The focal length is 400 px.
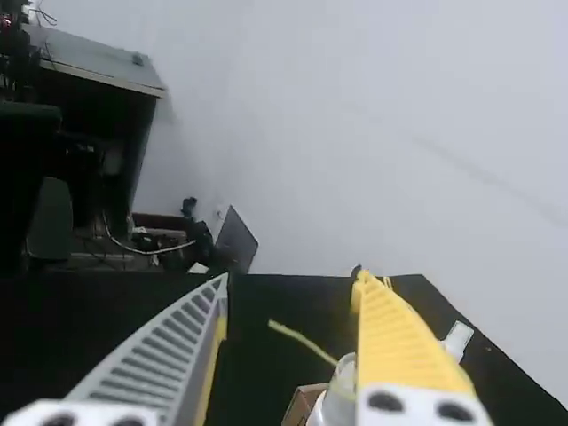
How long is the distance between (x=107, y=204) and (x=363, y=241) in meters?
1.568

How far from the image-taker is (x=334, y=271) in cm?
112.5

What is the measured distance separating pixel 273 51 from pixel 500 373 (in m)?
1.305

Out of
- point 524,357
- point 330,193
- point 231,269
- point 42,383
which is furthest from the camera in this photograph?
point 231,269

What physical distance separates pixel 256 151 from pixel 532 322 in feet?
3.765

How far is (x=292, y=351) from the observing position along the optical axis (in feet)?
1.674

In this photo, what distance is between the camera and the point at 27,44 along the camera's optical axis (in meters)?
1.187

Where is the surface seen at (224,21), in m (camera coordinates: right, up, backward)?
(-0.215, 0.836, -1.803)

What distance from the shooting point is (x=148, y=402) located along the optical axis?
7.8 cm

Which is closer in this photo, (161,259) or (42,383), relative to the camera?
(42,383)

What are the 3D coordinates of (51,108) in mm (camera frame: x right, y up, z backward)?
(-203, 92, -370)

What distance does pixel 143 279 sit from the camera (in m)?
0.538

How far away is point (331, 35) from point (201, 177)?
109.7 centimetres

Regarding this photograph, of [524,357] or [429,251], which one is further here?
[429,251]

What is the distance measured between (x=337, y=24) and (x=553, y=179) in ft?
2.613

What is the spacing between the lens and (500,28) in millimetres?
768

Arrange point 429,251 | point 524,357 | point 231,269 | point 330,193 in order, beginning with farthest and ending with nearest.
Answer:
1. point 231,269
2. point 330,193
3. point 429,251
4. point 524,357

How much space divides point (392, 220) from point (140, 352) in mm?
919

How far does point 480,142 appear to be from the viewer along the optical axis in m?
0.781

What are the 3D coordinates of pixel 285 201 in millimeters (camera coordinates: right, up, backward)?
(41, 30, -1384)

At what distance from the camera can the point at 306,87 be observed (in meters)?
1.335

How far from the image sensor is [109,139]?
1961 mm

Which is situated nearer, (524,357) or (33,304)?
(33,304)
